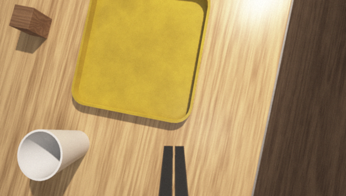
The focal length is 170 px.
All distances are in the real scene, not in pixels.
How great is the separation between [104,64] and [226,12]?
246mm

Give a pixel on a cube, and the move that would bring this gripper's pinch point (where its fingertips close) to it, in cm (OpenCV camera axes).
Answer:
(30,21), offset (-26.1, -16.7, 23.1)

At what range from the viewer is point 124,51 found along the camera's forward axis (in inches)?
12.85

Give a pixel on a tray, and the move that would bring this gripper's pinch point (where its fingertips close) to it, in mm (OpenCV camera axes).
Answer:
(141,57), offset (-59, -104, 238)

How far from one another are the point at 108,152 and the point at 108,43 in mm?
208

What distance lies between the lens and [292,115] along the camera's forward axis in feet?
2.269

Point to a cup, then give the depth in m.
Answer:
[47,153], 0.293 m

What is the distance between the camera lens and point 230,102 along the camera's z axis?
29.9 centimetres

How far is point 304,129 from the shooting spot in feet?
1.976

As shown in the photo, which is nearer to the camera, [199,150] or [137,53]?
[199,150]

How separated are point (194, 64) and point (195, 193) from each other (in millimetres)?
225

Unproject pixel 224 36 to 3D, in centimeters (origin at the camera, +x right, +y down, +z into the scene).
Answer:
(9.2, -11.0, 30.8)

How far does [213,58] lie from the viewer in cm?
30.8

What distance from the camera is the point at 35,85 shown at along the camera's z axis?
0.349 m

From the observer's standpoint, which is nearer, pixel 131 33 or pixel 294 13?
pixel 131 33

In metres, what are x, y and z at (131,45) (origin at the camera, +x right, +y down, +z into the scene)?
(-0.080, -0.100, 0.326)

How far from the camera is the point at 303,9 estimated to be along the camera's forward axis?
2.603 feet

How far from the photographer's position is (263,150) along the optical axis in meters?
0.887

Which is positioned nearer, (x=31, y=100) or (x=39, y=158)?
(x=39, y=158)

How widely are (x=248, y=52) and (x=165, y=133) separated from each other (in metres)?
0.205
